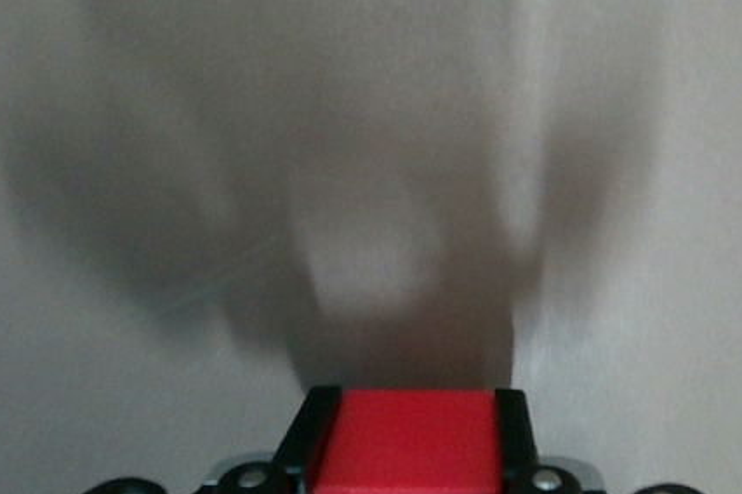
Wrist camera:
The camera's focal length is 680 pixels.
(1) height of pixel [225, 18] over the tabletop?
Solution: 0.0 centimetres
